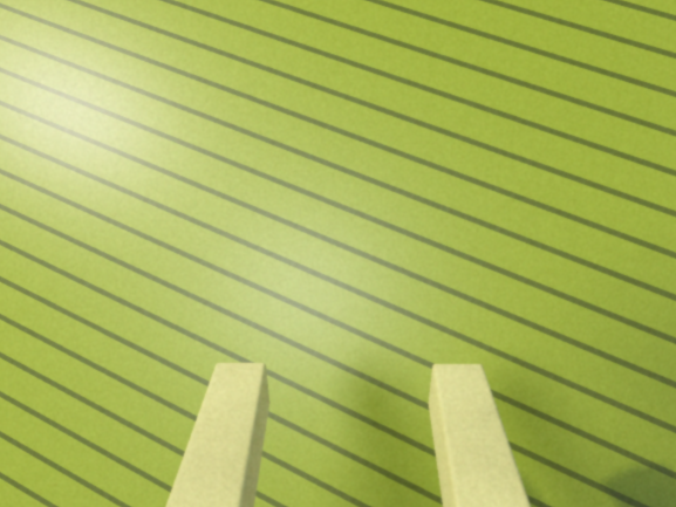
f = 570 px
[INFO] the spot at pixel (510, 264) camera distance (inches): 6.6
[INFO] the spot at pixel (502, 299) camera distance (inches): 6.6
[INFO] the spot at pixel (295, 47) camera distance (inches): 7.5
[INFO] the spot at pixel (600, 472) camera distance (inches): 6.2
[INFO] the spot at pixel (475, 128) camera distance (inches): 6.9
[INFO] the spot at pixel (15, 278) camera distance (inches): 7.9
